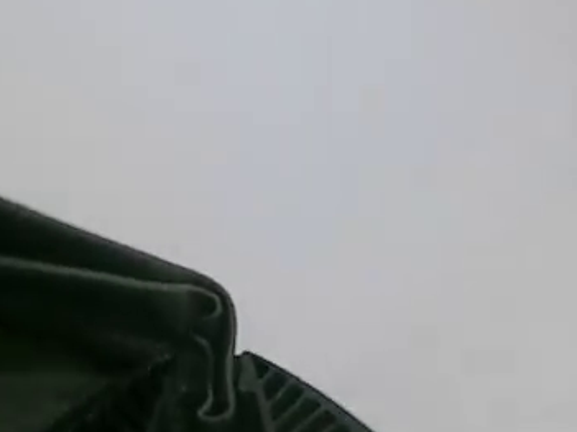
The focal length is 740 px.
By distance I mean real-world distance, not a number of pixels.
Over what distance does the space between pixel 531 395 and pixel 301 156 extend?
0.548ft

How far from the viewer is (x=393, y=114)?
0.387 meters

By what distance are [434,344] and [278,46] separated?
17.4 cm

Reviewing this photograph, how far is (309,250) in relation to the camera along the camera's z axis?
15.00 inches

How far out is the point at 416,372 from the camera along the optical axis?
14.84 inches

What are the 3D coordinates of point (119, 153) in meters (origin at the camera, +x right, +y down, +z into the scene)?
(-0.089, -0.033, 0.386)

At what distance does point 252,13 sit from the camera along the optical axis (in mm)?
392

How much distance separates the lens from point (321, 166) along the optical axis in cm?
38.4

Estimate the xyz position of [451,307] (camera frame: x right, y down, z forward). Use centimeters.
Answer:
(8.3, 4.7, 37.9)

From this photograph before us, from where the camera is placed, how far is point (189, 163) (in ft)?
1.264

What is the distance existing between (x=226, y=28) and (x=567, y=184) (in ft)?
0.639

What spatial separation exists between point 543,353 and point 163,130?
225mm

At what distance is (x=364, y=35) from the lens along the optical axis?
39.0cm

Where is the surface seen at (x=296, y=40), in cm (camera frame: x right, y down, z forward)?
(0.4, -9.3, 39.0)

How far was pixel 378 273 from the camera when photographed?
14.97 inches

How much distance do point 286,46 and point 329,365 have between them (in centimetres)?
16.7

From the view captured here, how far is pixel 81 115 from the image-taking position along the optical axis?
388 mm

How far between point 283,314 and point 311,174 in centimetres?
7.3
